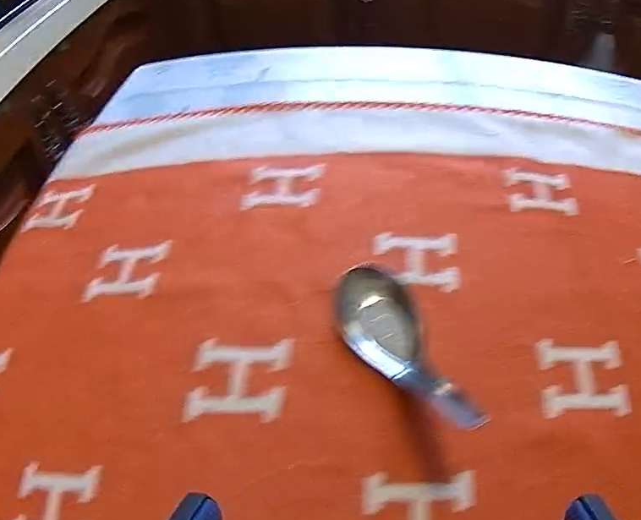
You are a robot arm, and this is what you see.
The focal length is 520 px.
Of the spot at (138, 317) and the spot at (493, 425), the more distant from the viewpoint is the spot at (138, 317).
Relative to the camera, the spot at (376, 378) sits at a depth of 243 millimetres.
The spot at (204, 221) has a depth from the camera of 331 millimetres.
Looking at the spot at (228, 344) and the spot at (516, 194), the one further back is the spot at (516, 194).
The camera is separated from the spot at (299, 30) by 836 millimetres.
The spot at (204, 221) and the spot at (228, 344) sit about 101 millimetres from each other.
